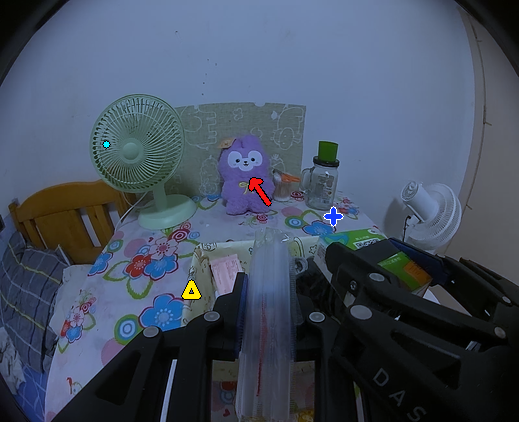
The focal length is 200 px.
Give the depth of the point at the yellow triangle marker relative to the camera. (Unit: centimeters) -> approximately 19.5cm
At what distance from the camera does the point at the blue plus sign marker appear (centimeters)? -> approximately 52.0cm
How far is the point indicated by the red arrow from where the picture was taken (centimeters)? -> approximately 49.4cm
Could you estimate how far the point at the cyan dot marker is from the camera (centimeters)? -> approximately 28.6cm
